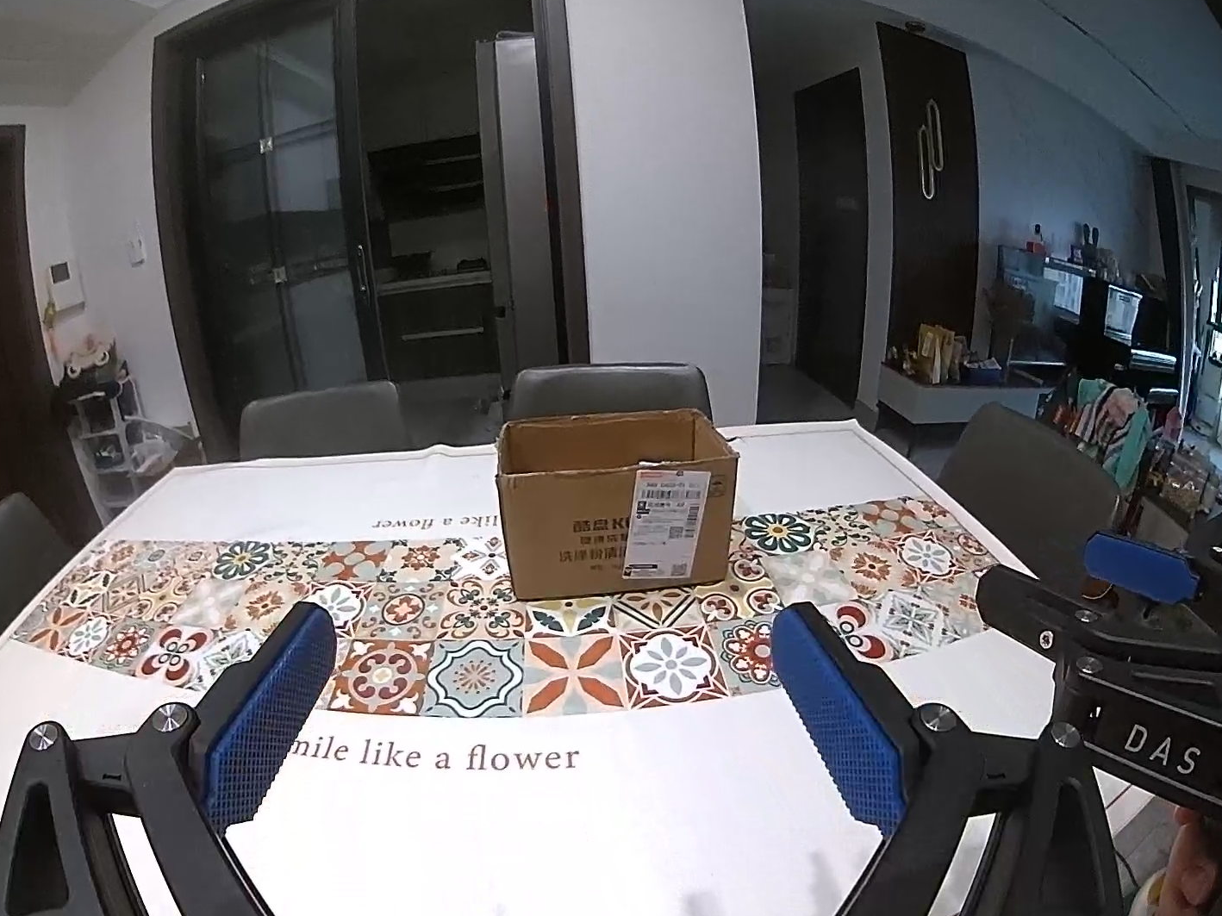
Prompt: I need the width of the cardboard box at (581, 532). Roughly is fine.
Response: roughly 23 cm

Prompt: How far away from the viewer does the cardboard box at (581, 532) sit? Roughly is fine.
Response: That's 51 cm.

Prompt: From the camera, how far is the white shipping label at (667, 501)? Roughly is fine.
Response: The depth is 50 cm.

